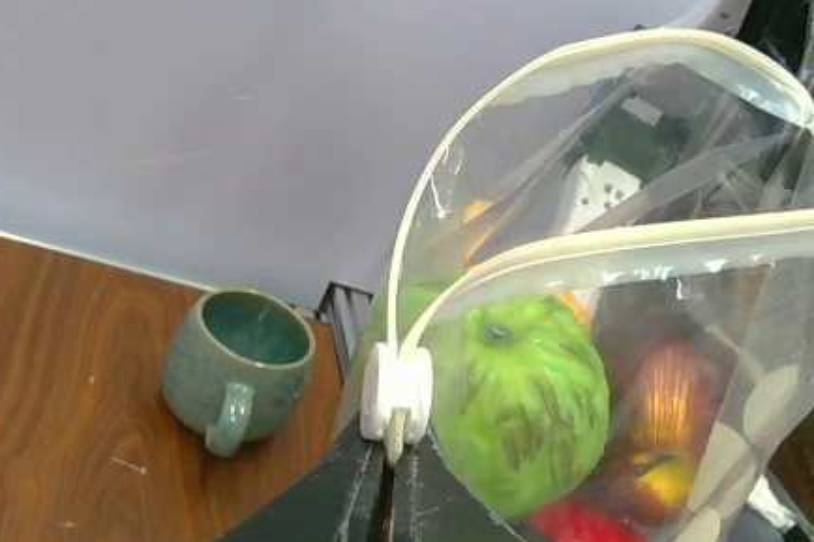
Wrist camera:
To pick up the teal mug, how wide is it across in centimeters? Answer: 12
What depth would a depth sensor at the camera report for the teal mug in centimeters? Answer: 50
